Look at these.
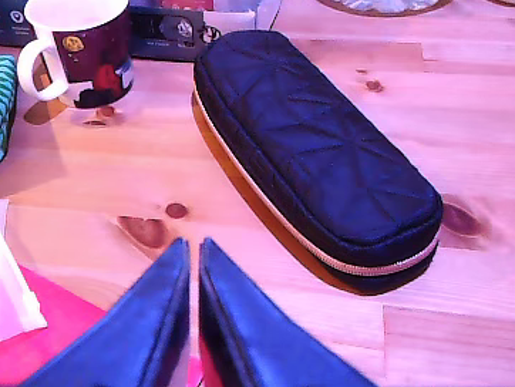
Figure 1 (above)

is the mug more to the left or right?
Left

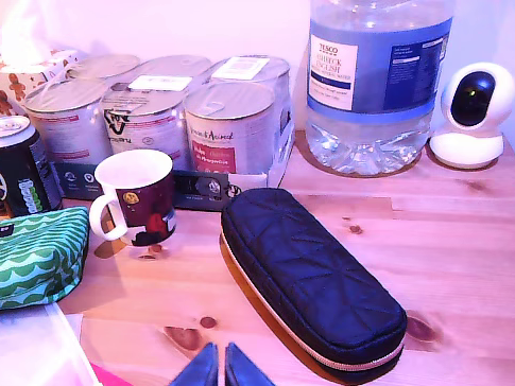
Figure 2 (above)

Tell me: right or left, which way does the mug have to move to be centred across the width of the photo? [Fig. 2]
Right

